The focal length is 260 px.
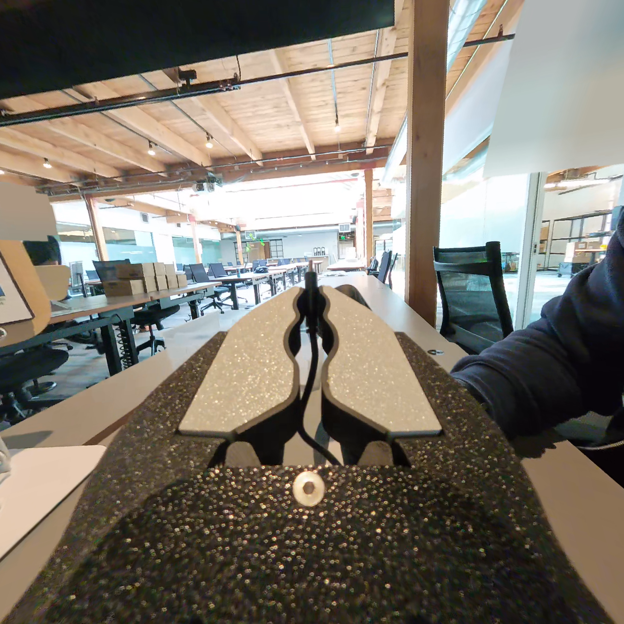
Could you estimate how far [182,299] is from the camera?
2575mm

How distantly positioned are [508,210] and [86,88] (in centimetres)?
529.5

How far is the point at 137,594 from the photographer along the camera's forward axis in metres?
0.038

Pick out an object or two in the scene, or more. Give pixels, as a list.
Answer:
- black usb cable (315, 358)

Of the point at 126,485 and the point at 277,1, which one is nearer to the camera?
the point at 126,485

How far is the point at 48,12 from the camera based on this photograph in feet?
6.113

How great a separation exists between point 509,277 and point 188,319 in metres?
4.894

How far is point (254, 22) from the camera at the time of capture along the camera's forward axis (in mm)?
1726

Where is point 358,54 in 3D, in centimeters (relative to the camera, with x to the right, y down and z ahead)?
(58.8, -325.0, 329.9)

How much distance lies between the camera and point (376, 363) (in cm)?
8.2

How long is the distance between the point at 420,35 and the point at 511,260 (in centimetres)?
235.8

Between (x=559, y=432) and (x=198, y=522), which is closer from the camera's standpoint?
(x=198, y=522)

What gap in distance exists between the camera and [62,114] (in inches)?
134.00

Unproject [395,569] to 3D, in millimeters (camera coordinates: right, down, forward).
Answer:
(13, 39, 40)

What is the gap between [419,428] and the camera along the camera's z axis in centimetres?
6.3

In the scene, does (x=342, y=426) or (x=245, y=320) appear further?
(x=245, y=320)

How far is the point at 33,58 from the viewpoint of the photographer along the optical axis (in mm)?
1955

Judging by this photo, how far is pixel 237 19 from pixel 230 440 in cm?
262.2
